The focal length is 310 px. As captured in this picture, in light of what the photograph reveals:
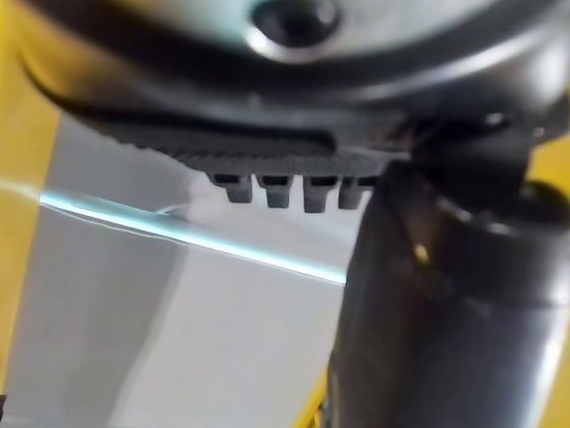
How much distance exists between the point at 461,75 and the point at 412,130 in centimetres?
1.1

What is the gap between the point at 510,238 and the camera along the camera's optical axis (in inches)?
1.77

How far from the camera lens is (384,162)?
0.07m

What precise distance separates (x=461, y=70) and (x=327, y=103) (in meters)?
0.02

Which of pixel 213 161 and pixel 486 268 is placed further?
pixel 213 161

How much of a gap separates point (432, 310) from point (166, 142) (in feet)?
0.19

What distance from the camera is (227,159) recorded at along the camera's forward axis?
6.9 cm

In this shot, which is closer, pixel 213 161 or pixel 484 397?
pixel 484 397

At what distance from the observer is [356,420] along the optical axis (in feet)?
0.20

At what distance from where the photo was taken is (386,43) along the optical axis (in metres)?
0.05

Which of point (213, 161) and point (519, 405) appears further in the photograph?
point (213, 161)

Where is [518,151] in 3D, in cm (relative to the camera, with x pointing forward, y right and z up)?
(5.2, 4.0, 1.1)

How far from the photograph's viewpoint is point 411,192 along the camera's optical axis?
5.5 cm

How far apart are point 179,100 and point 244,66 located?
0.50 inches

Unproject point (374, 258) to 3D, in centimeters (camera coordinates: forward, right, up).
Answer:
(6.0, 1.8, -0.9)

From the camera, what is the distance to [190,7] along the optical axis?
0.162 ft

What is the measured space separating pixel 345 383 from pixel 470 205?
0.148 feet

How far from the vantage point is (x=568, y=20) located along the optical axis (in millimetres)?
44

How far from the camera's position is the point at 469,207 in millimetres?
48

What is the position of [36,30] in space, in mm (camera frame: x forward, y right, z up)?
(51, -38, 28)

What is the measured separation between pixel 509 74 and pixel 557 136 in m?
0.02
